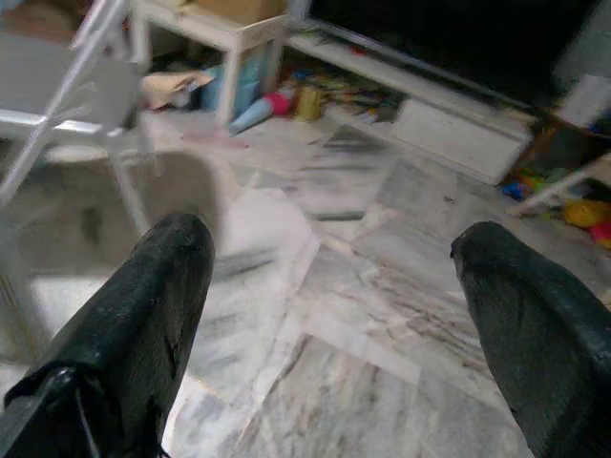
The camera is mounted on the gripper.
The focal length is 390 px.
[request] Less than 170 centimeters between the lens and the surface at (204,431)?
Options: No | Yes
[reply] Yes
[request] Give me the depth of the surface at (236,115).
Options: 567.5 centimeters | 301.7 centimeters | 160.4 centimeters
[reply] 160.4 centimeters
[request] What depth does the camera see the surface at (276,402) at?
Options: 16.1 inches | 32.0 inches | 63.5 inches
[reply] 32.0 inches
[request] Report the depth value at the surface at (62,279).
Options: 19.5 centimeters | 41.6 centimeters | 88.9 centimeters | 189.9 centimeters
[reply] 88.9 centimeters
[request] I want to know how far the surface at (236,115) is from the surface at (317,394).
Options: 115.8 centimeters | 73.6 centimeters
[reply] 115.8 centimeters
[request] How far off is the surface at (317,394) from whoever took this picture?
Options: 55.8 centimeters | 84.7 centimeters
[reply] 84.7 centimeters
